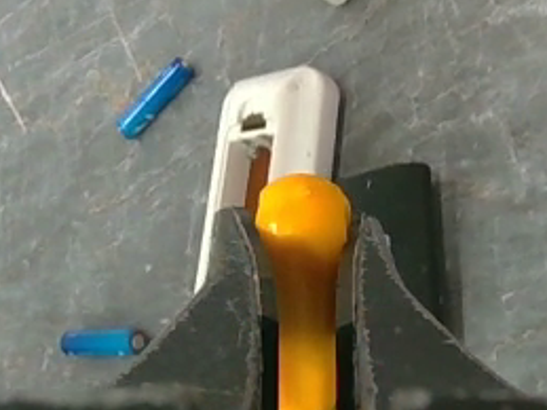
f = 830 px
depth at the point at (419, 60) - 0.278 m
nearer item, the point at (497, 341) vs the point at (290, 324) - the point at (290, 324)
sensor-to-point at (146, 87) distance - 0.376 m
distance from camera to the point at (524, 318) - 0.229 m
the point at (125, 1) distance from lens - 0.408 m
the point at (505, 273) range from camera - 0.236 m
